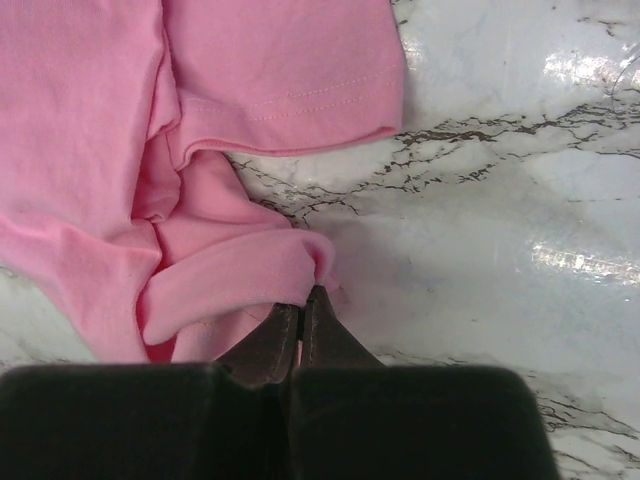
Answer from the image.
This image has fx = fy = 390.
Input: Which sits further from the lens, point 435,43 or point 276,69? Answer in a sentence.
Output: When point 276,69 and point 435,43 are compared by camera distance, the farther is point 276,69.
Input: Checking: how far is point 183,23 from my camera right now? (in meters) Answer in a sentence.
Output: The image puts point 183,23 at a depth of 0.158 meters.
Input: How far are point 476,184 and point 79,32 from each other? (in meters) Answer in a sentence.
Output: Taking depth into account, point 476,184 and point 79,32 are 0.164 meters apart.
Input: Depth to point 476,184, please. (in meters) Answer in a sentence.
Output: Seen from the camera, point 476,184 lies at a depth of 0.141 meters.
